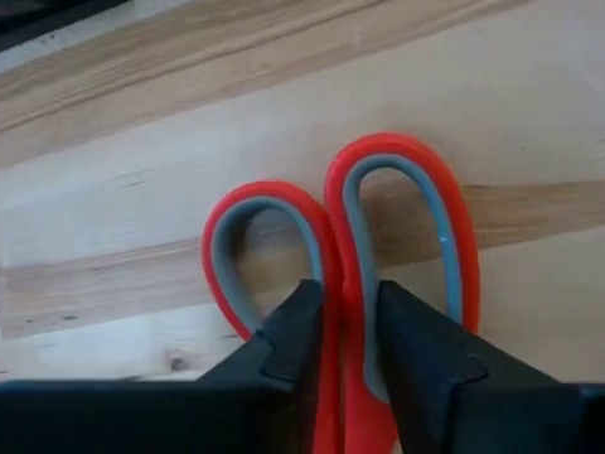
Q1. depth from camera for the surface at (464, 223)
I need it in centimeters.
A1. 10

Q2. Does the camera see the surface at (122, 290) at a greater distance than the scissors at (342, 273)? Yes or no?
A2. Yes

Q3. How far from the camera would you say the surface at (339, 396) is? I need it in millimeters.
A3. 105

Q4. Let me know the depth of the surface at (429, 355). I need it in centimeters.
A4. 7

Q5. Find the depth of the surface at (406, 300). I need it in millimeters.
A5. 90

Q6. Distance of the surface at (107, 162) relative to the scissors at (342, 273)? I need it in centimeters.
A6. 8

